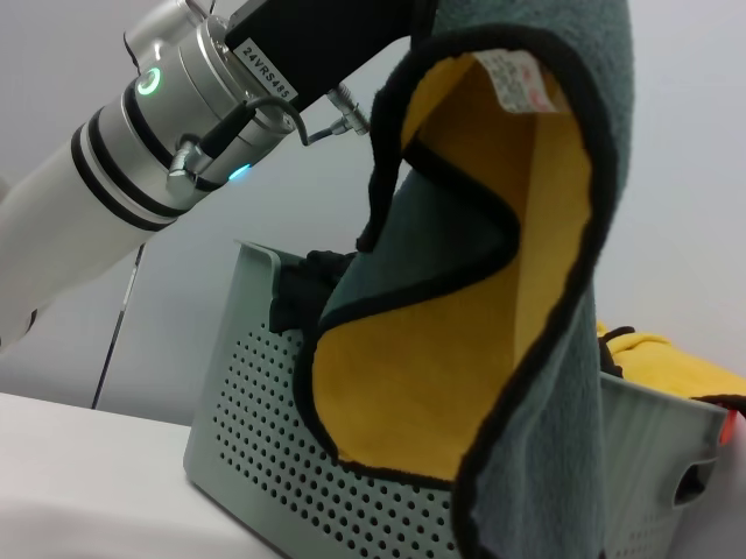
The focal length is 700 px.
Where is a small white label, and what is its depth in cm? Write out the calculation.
Location: (250, 52)
Endpoints: (241, 44), (290, 100)
Size in the image = √((290 - 241)² + (100 - 44)²) = 74 px
Physical size ≈ 2.9 cm
Distance from the camera = focal length × physical size / size in the image = 700 × 2.9 / 74 = 27.4 cm
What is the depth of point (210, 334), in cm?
71.4
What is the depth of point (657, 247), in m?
0.66
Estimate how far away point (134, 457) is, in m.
0.57
